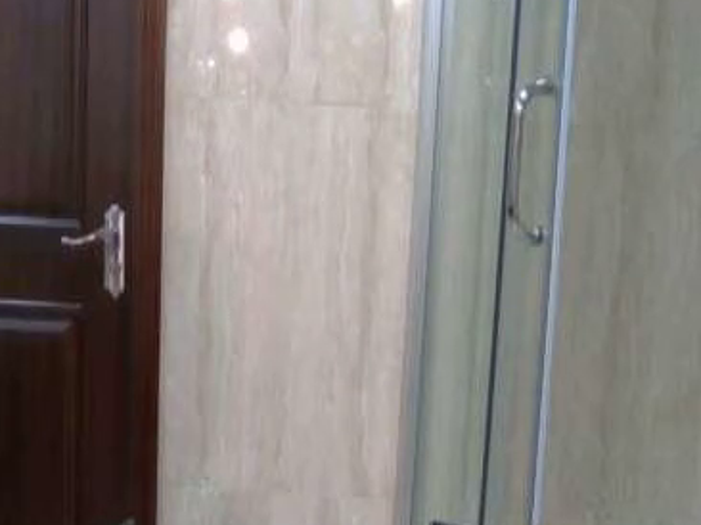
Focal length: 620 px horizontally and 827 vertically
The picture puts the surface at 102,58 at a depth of 1.26m.
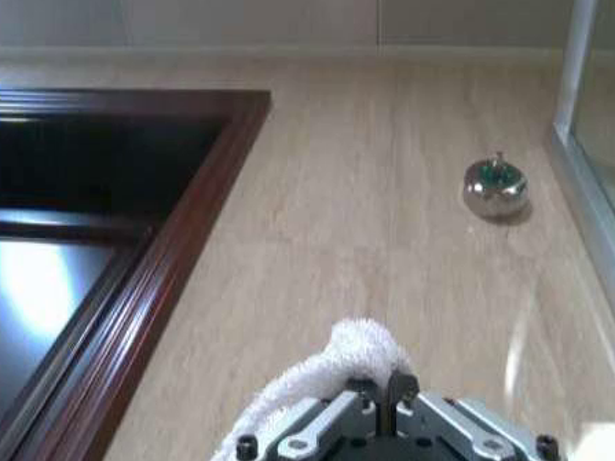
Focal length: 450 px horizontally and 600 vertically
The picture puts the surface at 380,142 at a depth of 0.73m.
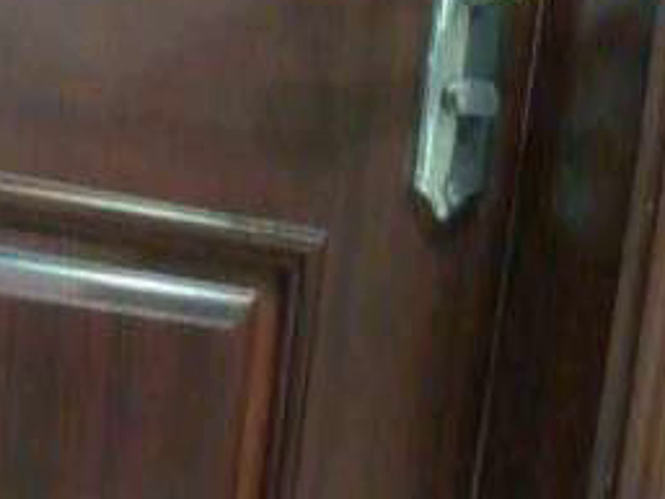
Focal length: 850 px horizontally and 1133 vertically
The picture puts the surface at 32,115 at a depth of 0.42m.
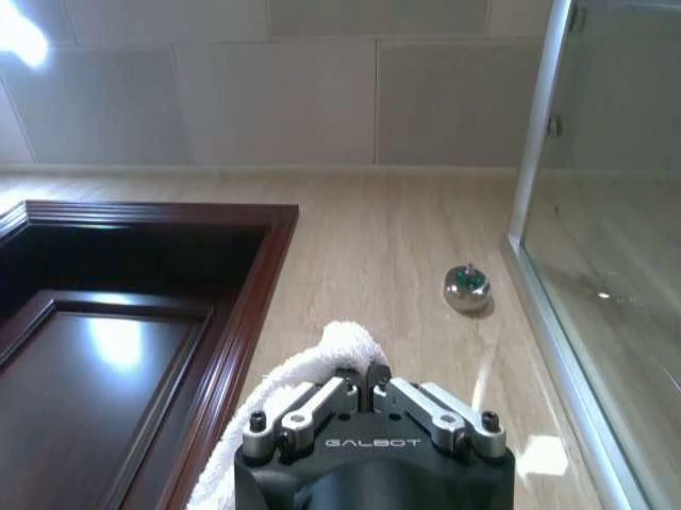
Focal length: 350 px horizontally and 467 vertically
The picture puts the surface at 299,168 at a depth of 1.06m.
